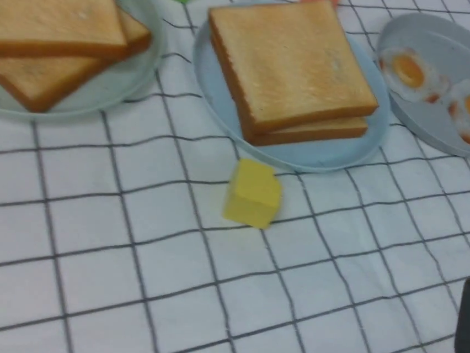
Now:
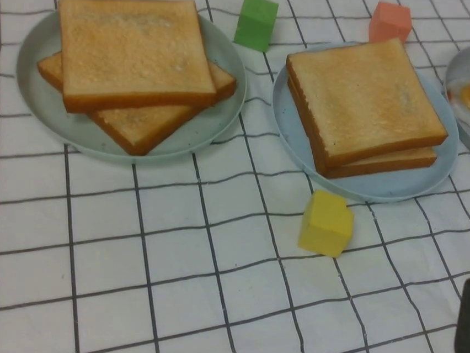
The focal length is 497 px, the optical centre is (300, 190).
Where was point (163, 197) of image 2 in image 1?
[68, 160]
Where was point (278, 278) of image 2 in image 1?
[201, 250]
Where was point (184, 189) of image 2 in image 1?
[93, 151]
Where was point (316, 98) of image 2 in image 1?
[245, 57]
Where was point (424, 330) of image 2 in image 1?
[352, 303]
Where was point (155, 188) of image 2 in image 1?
[60, 149]
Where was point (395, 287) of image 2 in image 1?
[325, 260]
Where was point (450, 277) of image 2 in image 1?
[379, 249]
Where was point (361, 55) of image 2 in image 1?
[294, 15]
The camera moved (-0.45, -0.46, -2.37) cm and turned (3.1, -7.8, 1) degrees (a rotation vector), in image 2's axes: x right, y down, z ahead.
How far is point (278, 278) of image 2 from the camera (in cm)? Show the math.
Match in image 1: (201, 250)
Lens distortion: small
Corrected for the turn = (201, 250) rotated by (-3.1, 7.8, -1) degrees = (271, 277)
Disparity in x = 271 - 278 = -7 px, too small to triangulate
Depth by eye ~ 38.1 cm
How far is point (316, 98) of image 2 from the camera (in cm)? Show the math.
Match in image 1: (245, 57)
Lens distortion: small
Corrected for the turn = (245, 57) rotated by (-3.1, 7.8, -1) degrees = (311, 87)
Disparity in y = 87 - 98 = -11 px
Pixels from centre = 87 - 190 = -103 px
Depth = (focal length * move down - pixels from centre * move ahead) / disparity = (497 * (-0.46) - (-103) * (-2.37)) / (-11) = (-228.62 - 244.11) / (-11) = -472.73 / (-11) = 43.0 cm
